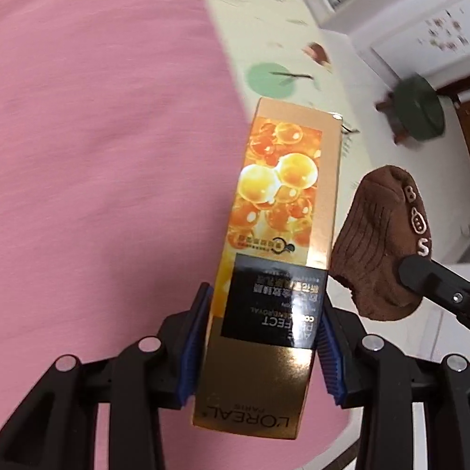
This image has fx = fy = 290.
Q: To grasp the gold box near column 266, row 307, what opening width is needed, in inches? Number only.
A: 1.5
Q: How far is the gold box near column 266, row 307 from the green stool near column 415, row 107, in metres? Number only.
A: 1.303
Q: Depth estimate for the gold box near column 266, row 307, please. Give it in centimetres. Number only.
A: 9.4
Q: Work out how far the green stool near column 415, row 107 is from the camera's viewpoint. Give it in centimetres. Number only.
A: 108.1
